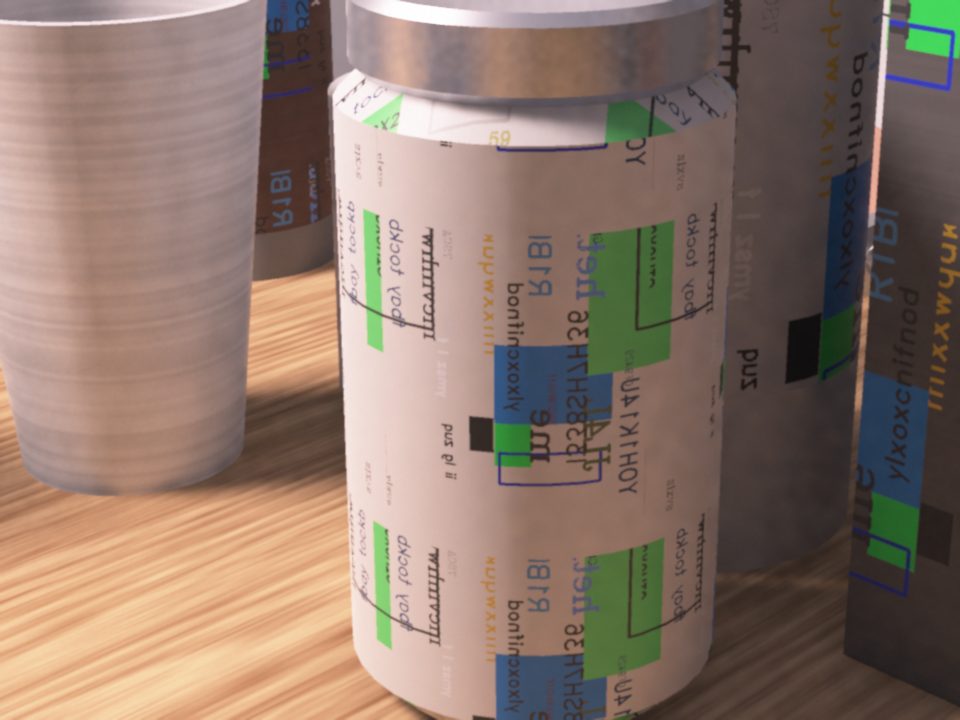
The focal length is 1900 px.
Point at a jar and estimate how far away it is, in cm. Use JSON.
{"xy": [534, 348], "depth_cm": 31.0}
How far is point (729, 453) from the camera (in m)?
0.392
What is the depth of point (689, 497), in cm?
33.4
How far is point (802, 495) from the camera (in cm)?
40.4
